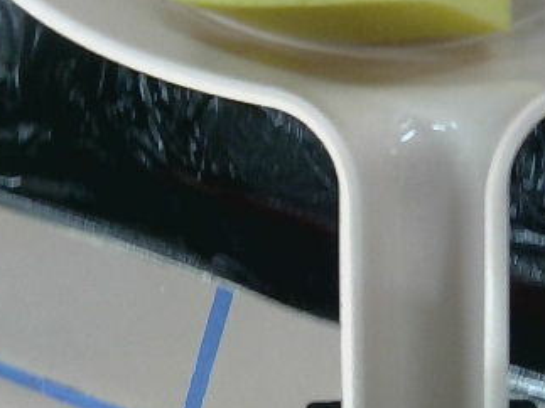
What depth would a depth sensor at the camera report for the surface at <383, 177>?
143 millimetres.
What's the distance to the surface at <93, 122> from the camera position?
373 millimetres.
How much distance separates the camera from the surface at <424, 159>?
143 millimetres.
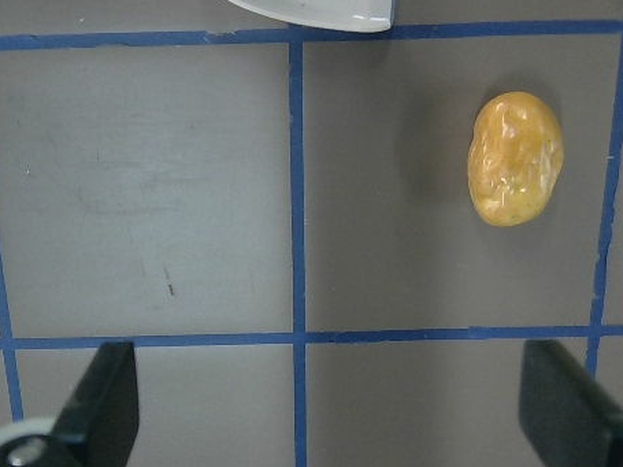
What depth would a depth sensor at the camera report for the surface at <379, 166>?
485 millimetres.
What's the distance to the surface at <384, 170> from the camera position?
486 millimetres.
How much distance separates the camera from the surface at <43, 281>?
501 millimetres.
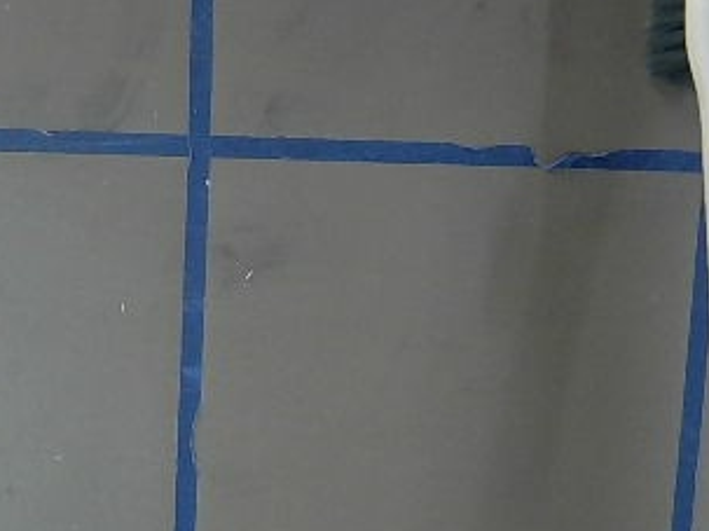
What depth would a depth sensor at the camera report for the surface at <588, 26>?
504 millimetres.
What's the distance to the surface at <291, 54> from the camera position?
483 millimetres.
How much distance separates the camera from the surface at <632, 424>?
534 millimetres.
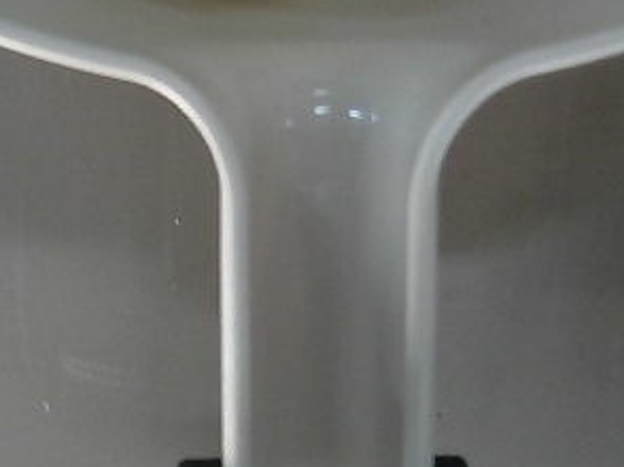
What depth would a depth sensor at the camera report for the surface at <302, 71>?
154 millimetres.
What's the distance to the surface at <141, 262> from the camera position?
225 millimetres.
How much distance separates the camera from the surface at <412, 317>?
151 millimetres.
